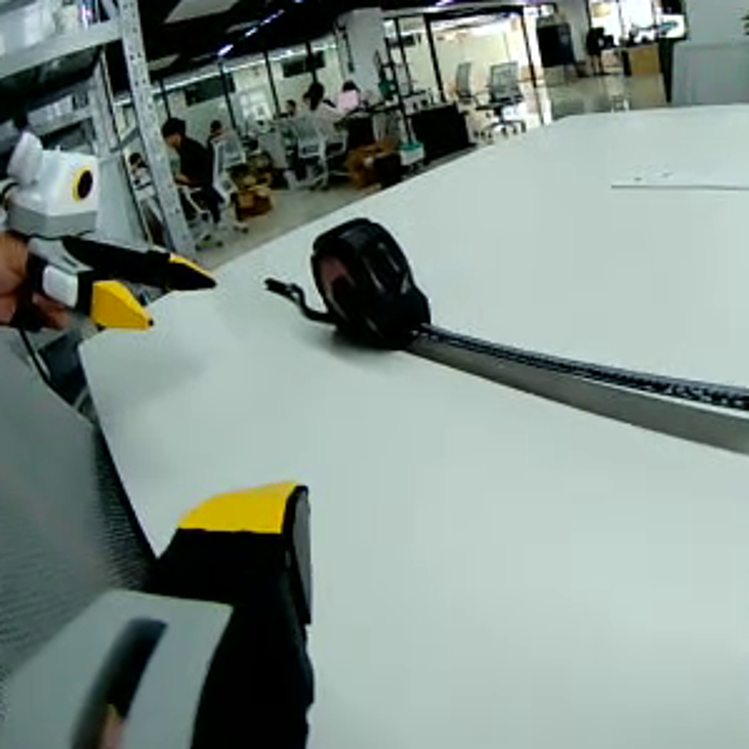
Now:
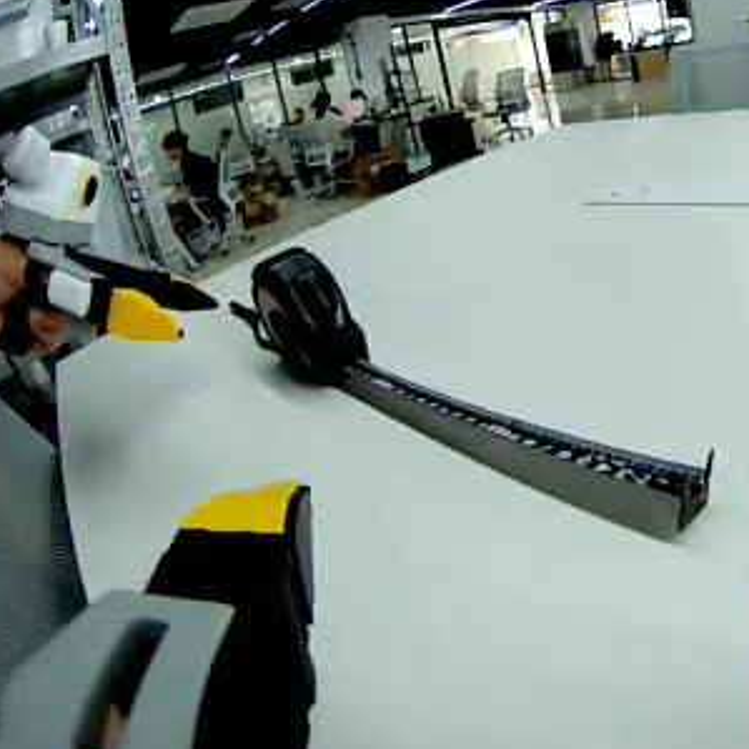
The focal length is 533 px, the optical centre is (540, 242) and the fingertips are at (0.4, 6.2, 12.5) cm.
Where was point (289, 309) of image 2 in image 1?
[358, 276]
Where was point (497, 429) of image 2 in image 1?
[579, 375]
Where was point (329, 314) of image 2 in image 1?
[397, 280]
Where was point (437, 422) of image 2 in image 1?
[517, 373]
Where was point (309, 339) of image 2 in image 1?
[374, 306]
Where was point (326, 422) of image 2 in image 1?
[393, 383]
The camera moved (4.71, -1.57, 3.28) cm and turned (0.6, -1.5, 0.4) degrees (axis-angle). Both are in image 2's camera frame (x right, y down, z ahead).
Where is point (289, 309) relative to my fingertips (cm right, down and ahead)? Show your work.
Match in image 1: (358, 276)
Lens distortion: too large to triangulate
Estimated depth ≈ 31.1 cm
Right of the camera ≈ -16.0 cm
Down from the camera ≈ 4.3 cm
Offset = (right, down, depth) - fingertips = (-16.0, 4.3, 31.1) - (0.4, 6.2, 12.5) = (-16.4, -1.9, 18.6) cm
Between the fingers? no
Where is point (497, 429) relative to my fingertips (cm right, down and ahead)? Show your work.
Match in image 1: (579, 375)
Lens distortion: small
Without the rotation = (579, 375) rotated by (-0.6, 1.5, -0.4) degrees = (594, 381)
Parallax in x = 594 - 497 = 97 px
Pixels from centre = 594 - 540 = 54 px
Depth = (focal length × move right - pixels from centre × move ahead) / parallax = (533 × 4.71 - 54 × 3.28) / 97 = (2510.43 - 177.12) / 97 = 2333.31 / 97 = 24.1 cm
Right of the camera ≈ -2.1 cm
Down from the camera ≈ 8.9 cm
Offset = (right, down, depth) - fingertips = (-2.1, 8.9, 24.1) - (0.4, 6.2, 12.5) = (-2.5, 2.7, 11.6) cm
Between the fingers? no
